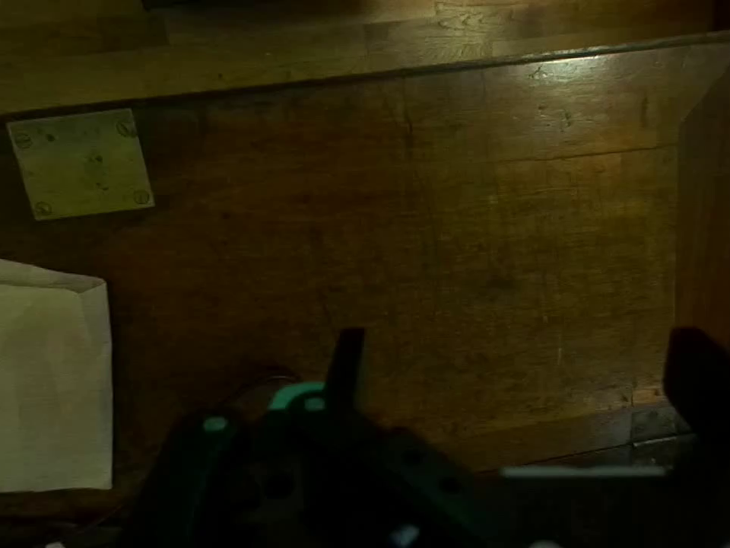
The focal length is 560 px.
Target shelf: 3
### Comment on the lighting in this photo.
The photo is dim, with a small glare on the wood near the upper right.

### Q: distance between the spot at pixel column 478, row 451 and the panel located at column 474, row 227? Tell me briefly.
Straight line: 7.7 in.

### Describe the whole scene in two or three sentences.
A worn brown wooden surface fills most of the view, with a lighter strip of wood along the top. On the left are a square plate with a round mark in each corner and a pale sheet-like item with a folded edge. The dark, blurry parts of a gripper cover much of the bottom edge.

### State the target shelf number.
Shelf 3

